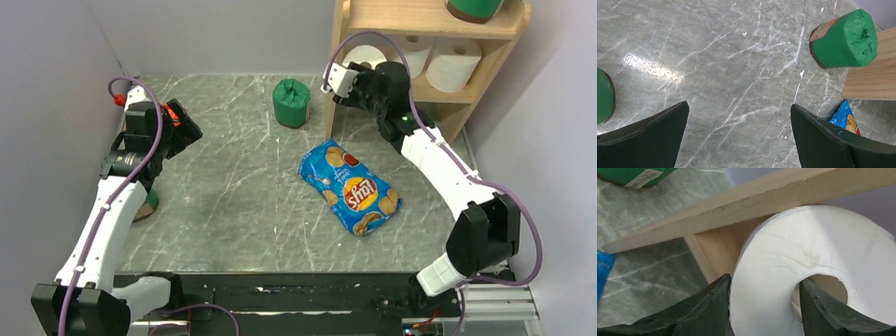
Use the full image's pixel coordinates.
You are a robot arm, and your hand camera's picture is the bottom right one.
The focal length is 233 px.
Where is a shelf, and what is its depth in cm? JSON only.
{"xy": [816, 187], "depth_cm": 11.8}
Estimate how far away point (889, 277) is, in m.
0.136
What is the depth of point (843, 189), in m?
0.111
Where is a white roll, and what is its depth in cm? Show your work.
Position in the image: (833, 245)
Opposite edges: (734, 334), (891, 234)
Apparent size = sqrt((891 - 734)^2 + (334 - 234)^2) = 186 px
True size: about 10.8 cm
Depth = focal length * true size / apparent size = 233 * 10.8 / 186 = 13.5 cm
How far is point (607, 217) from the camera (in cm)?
33.0
